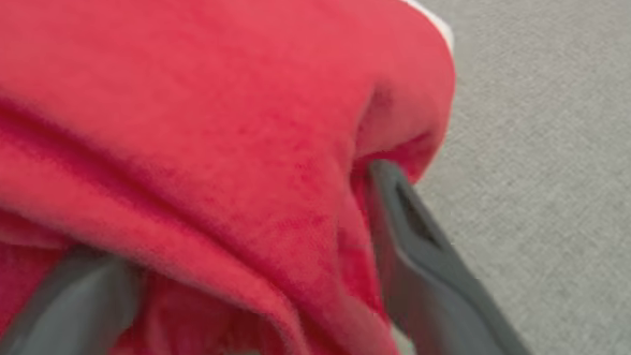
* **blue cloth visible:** no
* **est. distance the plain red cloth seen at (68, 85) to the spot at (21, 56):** 0.01 m
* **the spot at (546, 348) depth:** 0.17 m
